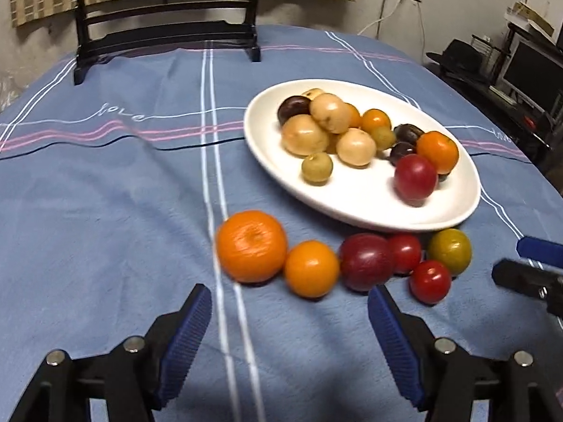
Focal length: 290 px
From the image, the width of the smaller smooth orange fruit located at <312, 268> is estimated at 1.3 inches.
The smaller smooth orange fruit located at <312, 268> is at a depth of 6.6 inches.
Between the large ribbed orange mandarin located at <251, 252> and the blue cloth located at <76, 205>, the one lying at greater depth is the blue cloth.
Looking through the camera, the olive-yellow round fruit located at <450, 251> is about 7.5 inches away.
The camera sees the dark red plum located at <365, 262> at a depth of 6.9 inches.
